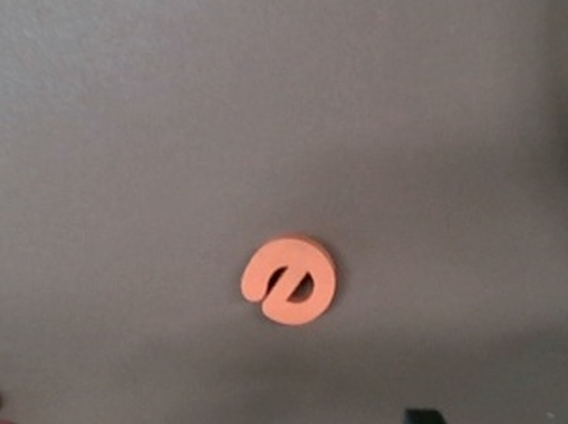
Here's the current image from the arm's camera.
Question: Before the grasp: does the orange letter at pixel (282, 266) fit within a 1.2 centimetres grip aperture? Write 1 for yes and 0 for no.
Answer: 0

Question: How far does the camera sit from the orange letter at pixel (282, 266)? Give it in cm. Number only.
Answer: 21.6

